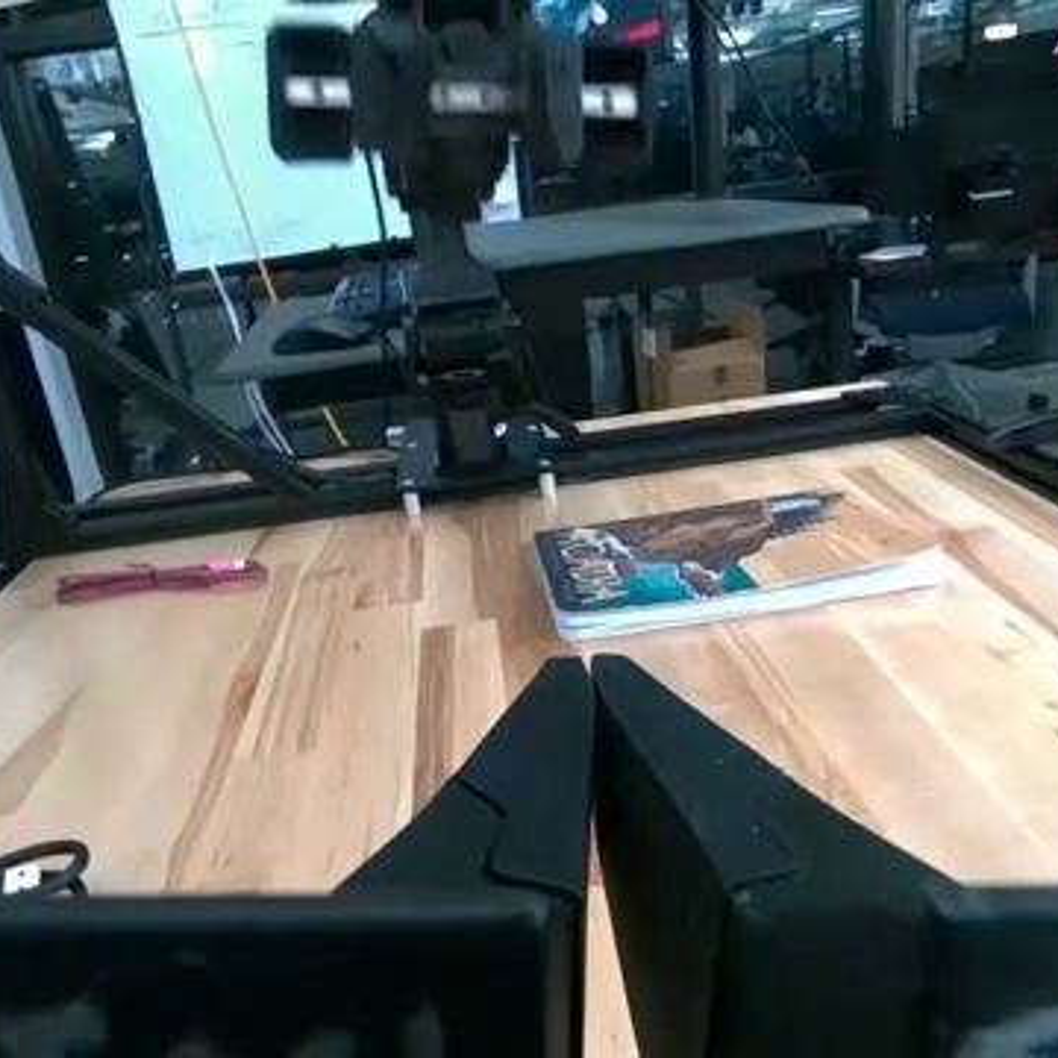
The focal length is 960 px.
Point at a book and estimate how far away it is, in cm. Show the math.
Location: (797, 548)
Opposite edges: (545, 589), (914, 532)
Apparent size = sqrt((914 - 545)^2 + (589 - 532)^2) = 373 px
Real size: about 22.7 cm
Distance from the camera = focal length * real size / apparent size = 960 * 22.7 / 373 = 58.4 cm
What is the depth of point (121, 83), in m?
3.245
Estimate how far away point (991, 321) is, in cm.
323.1
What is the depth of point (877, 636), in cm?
47.8
